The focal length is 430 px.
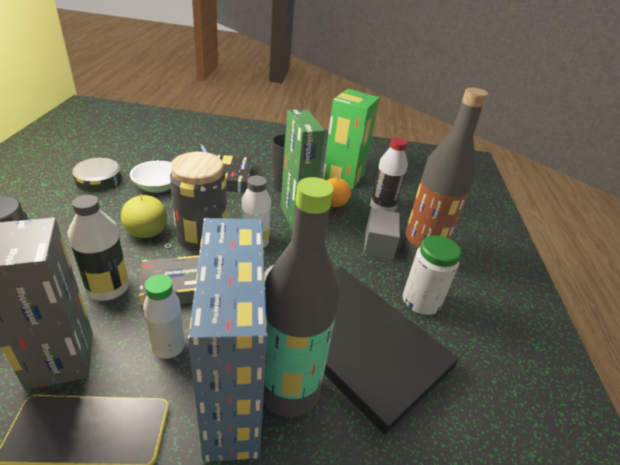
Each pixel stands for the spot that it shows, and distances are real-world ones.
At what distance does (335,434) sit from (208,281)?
10.10 inches

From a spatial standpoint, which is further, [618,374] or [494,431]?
[618,374]

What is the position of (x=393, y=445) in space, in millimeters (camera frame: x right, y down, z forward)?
(97, 248, 504)

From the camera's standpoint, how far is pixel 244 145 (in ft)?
3.44

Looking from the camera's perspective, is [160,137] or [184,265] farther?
[160,137]

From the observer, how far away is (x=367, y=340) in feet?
1.94

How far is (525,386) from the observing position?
58.6 centimetres

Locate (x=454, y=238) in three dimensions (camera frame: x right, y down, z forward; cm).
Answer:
(27.9, 1.1, 83.6)

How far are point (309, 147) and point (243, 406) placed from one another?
0.42 metres

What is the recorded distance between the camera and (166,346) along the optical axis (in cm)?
54.9

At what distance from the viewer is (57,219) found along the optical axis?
76.2 cm

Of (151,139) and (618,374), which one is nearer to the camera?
(151,139)

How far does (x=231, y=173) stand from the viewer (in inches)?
34.91

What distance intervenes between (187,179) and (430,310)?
41.6 centimetres

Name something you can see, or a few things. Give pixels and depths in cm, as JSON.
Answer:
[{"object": "box", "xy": [41, 306], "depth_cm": 44.5}, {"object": "jar", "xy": [197, 195], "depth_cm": 65.7}, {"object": "phone", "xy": [85, 431], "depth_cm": 47.4}]

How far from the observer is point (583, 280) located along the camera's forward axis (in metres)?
2.01

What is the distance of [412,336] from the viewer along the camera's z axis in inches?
23.80

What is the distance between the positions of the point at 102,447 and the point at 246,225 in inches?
11.11
